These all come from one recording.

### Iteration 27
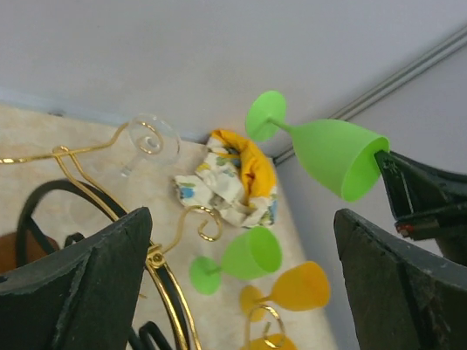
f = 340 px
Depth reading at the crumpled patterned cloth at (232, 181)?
Roughly 29.6 in
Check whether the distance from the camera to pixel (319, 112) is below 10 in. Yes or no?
No

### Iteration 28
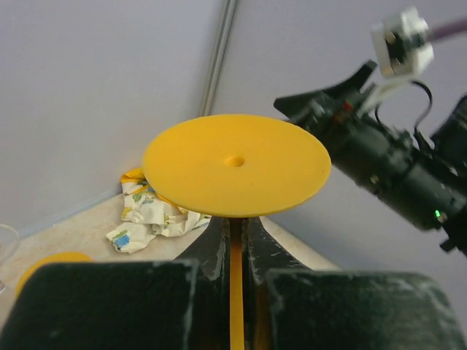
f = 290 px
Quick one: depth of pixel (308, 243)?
Roughly 32.9 in
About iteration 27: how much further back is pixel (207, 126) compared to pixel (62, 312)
Roughly 29.8 in
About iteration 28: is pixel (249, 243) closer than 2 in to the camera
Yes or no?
No
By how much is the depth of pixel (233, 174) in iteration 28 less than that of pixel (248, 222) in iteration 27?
25.8 in
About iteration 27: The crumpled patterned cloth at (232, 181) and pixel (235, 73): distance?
Roughly 9.0 in
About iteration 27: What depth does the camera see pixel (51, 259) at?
Roughly 3.6 in
